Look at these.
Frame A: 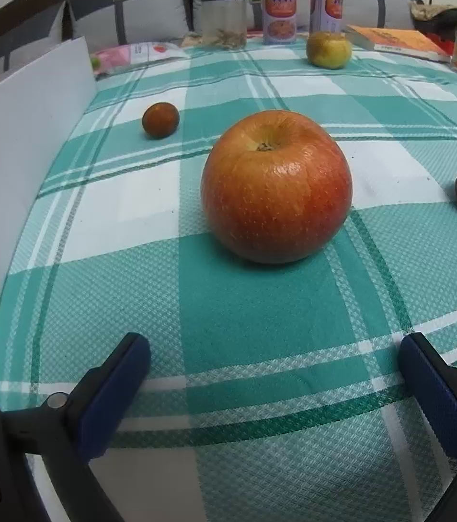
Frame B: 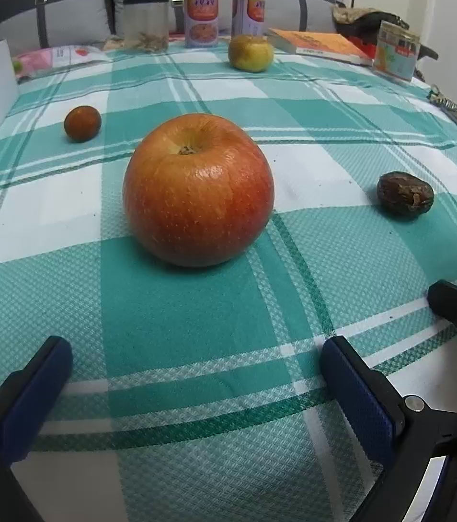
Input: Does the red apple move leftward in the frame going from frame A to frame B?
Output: yes
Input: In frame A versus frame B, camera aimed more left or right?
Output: left
